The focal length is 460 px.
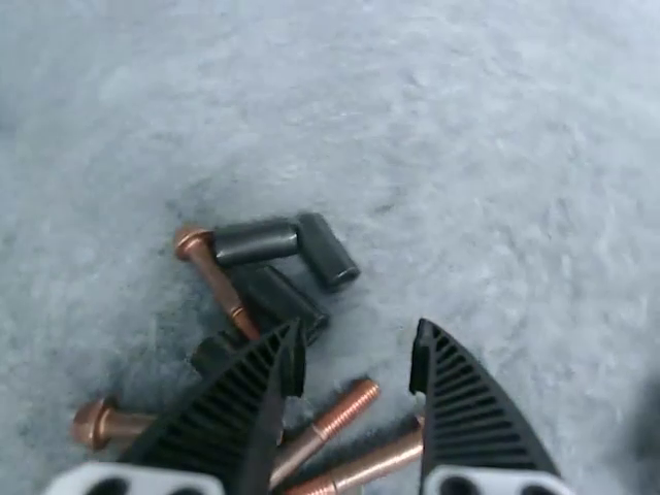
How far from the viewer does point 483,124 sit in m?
0.248

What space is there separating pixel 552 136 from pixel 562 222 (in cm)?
5.3

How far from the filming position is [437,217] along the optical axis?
0.220 m

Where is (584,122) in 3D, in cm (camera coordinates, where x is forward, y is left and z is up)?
(24.9, -12.9, 6.7)

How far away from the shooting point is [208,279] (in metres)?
0.195

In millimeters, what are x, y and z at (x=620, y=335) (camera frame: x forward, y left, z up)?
(193, -115, -36)

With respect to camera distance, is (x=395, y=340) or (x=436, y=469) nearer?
(x=436, y=469)

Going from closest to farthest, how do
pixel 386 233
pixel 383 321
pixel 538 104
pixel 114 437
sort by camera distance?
pixel 114 437 → pixel 383 321 → pixel 386 233 → pixel 538 104

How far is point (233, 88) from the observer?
259mm

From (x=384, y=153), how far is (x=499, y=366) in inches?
4.59

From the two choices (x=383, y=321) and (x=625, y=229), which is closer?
(x=383, y=321)

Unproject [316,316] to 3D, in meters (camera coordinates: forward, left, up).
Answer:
(0.183, 0.010, -0.027)

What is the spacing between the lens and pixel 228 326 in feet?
0.637

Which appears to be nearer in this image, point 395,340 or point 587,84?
point 395,340

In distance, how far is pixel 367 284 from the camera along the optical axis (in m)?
0.203

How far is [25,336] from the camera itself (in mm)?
190

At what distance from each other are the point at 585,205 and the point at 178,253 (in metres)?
0.189

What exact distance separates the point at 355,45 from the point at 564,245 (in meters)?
0.165

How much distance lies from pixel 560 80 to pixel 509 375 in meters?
0.175

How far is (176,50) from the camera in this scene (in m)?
0.274

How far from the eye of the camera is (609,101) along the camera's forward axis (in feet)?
0.843

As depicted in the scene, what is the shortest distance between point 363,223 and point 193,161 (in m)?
0.092

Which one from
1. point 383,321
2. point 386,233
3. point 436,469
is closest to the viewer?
point 436,469
